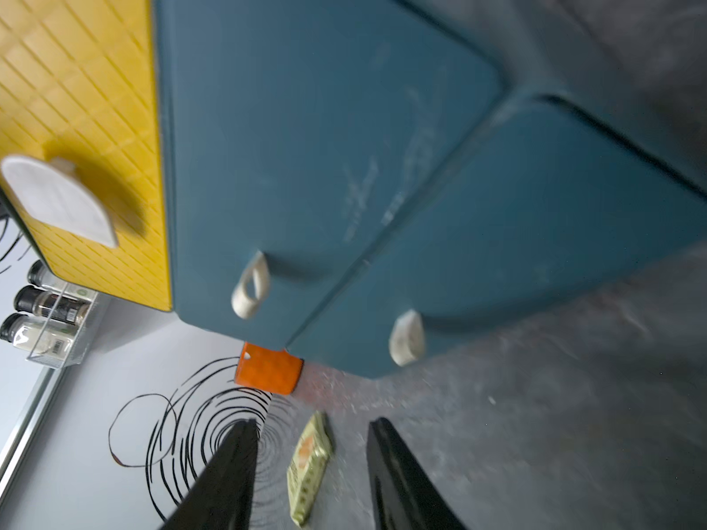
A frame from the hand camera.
| the pale yellow packet vertical displacement from TCP boresight, wrist camera | down 16.8 centimeters |
| jaw tips to the pale yellow packet forward along the gripper's axis | 10.1 centimeters |
